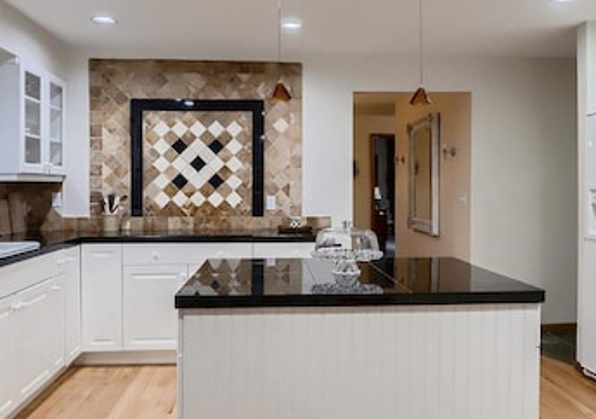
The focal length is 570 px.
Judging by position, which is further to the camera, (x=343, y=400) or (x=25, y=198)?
(x=25, y=198)

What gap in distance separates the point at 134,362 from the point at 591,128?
3.44 meters

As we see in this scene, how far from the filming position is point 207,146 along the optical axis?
182 inches

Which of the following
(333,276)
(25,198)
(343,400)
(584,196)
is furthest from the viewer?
(25,198)

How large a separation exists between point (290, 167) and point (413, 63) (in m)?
1.30

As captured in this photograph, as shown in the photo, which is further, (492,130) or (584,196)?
(492,130)

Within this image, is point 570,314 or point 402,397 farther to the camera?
point 570,314

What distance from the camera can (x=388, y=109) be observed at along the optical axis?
8152 mm

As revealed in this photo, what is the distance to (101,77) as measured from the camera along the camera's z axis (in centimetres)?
457

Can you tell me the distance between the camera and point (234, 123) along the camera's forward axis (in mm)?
4615

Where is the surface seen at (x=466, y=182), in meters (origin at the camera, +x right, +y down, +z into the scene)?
(1.43, -0.23, 4.79)

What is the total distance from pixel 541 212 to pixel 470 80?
123 cm

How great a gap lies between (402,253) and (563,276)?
2.69 metres

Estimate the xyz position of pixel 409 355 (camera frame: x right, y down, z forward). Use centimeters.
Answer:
(36, 47, 183)

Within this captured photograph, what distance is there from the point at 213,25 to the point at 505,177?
2.58 m

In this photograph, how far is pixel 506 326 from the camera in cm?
184

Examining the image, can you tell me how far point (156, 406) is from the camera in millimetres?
3292

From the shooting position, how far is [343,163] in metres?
4.64

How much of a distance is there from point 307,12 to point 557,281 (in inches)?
117

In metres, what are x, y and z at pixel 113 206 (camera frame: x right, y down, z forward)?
(-1.43, -0.02, 4.54)

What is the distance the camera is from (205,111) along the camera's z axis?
461cm

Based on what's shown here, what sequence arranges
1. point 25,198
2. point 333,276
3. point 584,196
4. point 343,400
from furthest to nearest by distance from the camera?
point 25,198
point 584,196
point 333,276
point 343,400

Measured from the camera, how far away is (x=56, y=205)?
178 inches
